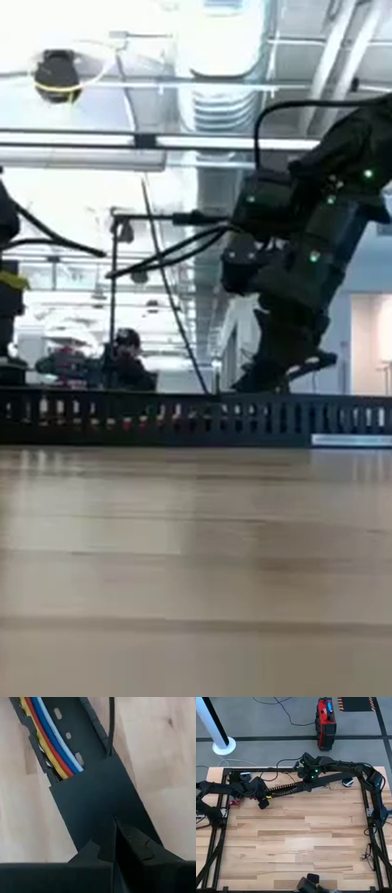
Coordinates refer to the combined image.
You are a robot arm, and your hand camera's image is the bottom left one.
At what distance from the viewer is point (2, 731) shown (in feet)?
0.524

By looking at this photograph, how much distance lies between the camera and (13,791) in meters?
0.155

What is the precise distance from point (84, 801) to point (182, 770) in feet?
0.274

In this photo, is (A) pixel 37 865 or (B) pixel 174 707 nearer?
(A) pixel 37 865

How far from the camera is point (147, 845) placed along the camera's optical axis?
6.8 centimetres

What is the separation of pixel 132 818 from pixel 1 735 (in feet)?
0.452

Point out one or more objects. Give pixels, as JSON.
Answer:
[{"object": "cables", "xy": [55, 733]}]

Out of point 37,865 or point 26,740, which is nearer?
point 37,865

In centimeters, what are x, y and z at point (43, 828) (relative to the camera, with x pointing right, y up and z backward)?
(-4.6, -2.8, -15.0)

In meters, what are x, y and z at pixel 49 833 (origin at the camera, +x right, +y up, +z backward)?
(-0.041, -0.032, -0.149)

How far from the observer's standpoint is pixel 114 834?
79mm

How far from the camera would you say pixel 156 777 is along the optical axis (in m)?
0.140

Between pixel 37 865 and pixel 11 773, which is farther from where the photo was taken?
pixel 11 773

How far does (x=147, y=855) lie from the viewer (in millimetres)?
62

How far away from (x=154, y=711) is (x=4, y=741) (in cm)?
13.3

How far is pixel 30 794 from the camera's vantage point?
0.153m

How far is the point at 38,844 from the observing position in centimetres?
15.0

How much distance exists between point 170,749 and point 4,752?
142mm
